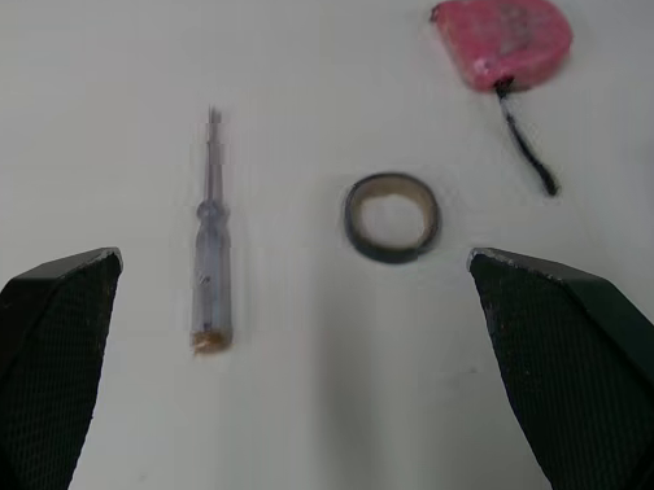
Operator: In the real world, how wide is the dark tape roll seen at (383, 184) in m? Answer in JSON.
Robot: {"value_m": 0.041}
